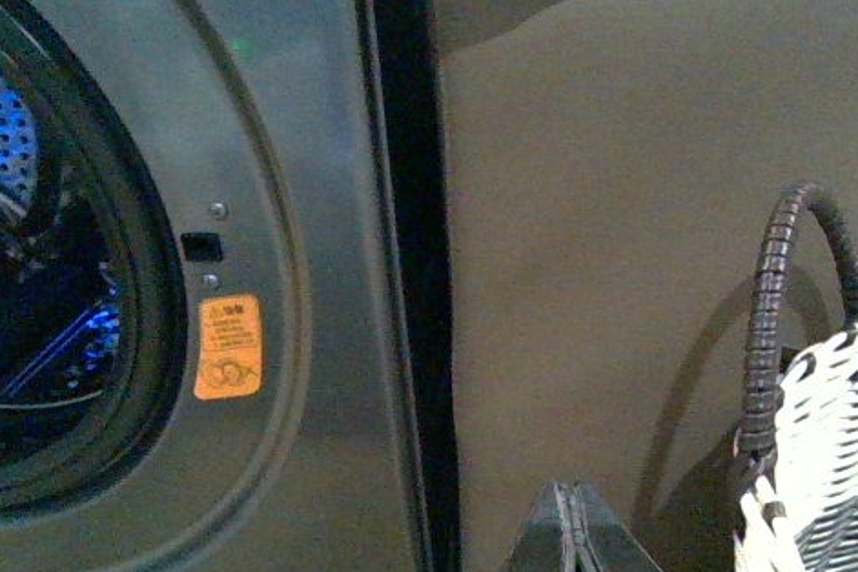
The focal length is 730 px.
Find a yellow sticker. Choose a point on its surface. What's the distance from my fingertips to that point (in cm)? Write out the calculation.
Where the fingertips would meet: at (543, 499), depth ≈ 10.0 cm
Yellow sticker: at (226, 348), depth ≈ 37.7 cm
Ahead = object depth - fingertip depth = 37.7 - 10.0 = 27.7 cm
Right of the fingertips ≈ -14.3 cm
Down from the fingertips ≈ -1.6 cm
Total distance = √(ahead² + right² + down²) = √(27.7² + (-14.3)² + (-1.6)²) = 31.2 cm
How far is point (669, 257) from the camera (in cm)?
35.8
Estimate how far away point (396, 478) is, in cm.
41.6
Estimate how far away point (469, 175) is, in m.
0.347
